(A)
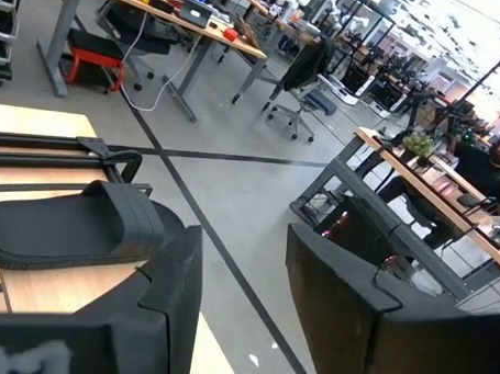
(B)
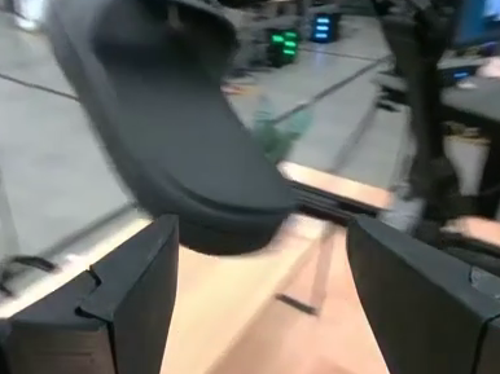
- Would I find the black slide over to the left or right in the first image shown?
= left
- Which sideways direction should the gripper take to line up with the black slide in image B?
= left
